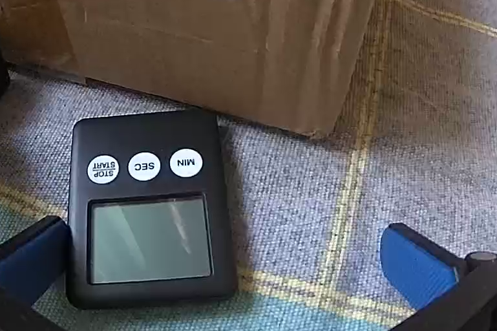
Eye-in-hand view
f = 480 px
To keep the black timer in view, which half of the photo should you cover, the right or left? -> right
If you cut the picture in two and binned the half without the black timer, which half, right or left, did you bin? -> right
